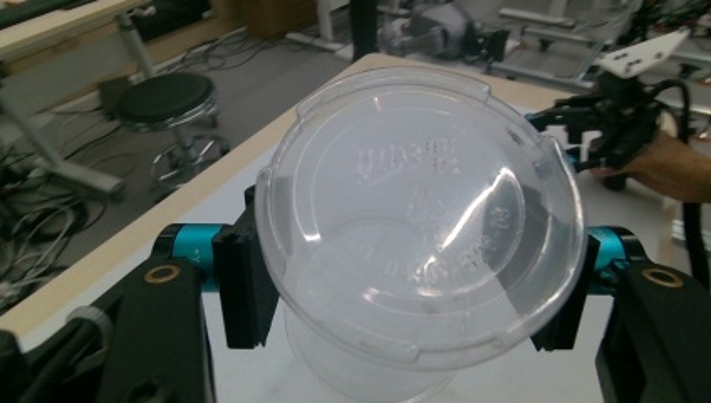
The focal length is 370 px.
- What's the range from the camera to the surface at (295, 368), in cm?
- 32.7 cm.
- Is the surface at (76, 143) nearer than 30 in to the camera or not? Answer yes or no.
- No.
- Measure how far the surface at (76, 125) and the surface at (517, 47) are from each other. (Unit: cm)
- 258.7 cm.
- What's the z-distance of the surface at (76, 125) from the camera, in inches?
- 74.5 in.
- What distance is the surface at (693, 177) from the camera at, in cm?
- 38.6 cm.
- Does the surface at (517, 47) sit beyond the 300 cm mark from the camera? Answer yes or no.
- No.
